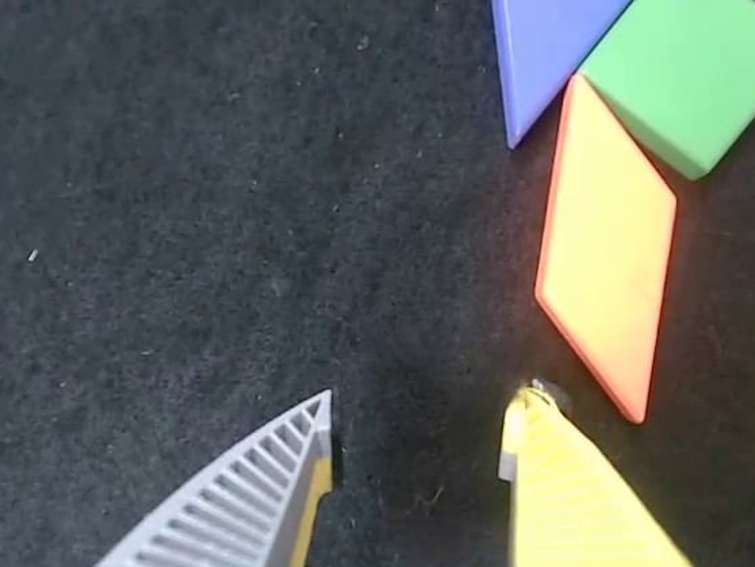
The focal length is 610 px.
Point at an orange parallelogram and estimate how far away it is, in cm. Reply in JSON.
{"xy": [610, 210], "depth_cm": 12.9}
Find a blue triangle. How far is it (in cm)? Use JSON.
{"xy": [544, 37], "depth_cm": 13.0}
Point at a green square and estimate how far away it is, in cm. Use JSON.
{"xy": [686, 71], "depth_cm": 12.9}
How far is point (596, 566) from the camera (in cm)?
8.6
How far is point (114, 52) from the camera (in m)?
0.14
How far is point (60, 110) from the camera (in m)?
0.14
